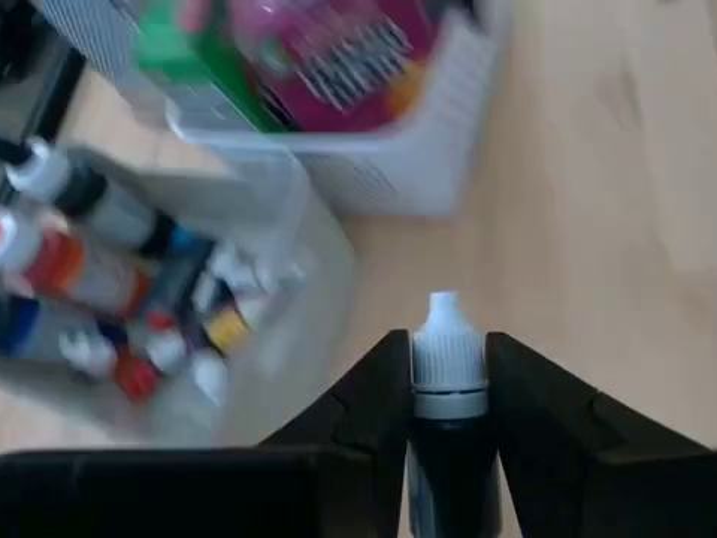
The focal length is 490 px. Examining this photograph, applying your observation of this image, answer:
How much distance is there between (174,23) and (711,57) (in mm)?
275

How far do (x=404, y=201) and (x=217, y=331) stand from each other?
0.432ft

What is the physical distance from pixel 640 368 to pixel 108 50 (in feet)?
1.328

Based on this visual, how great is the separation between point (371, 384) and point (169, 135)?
0.390m

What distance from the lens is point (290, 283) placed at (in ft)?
0.716

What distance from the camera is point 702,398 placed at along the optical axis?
189mm

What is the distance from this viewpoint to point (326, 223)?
9.47 inches

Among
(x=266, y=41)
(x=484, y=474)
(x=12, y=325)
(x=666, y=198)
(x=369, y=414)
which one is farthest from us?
(x=12, y=325)

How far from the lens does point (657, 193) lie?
0.230 m

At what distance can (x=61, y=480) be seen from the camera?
1.44 inches

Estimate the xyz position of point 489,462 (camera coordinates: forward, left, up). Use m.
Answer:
(0.090, -0.025, -0.037)

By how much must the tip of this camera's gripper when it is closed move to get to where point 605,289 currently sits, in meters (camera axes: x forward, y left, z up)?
(0.115, -0.098, 0.010)

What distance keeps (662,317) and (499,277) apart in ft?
0.256

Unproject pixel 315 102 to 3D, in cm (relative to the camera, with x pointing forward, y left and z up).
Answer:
(22.4, 1.9, 7.6)

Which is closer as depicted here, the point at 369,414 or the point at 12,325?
the point at 369,414

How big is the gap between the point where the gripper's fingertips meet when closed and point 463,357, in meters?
0.017

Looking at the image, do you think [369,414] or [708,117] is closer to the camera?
[369,414]

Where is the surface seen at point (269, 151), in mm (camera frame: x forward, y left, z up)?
(231, 41, 55)

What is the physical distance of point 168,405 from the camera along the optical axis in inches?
11.68

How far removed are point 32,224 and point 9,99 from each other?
2860mm

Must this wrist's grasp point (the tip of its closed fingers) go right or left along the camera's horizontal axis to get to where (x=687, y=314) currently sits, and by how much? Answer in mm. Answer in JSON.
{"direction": "right", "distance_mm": 128}

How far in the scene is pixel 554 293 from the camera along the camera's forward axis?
0.232 m

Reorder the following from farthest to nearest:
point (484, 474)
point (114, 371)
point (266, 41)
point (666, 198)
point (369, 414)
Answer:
point (114, 371) > point (666, 198) > point (266, 41) > point (484, 474) > point (369, 414)

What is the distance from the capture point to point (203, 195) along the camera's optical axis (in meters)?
0.309

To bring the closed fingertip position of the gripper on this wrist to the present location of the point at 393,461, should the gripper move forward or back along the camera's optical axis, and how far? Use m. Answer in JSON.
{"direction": "back", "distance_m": 0.031}

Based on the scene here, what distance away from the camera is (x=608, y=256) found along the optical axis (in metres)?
0.228

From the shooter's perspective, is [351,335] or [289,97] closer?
[289,97]
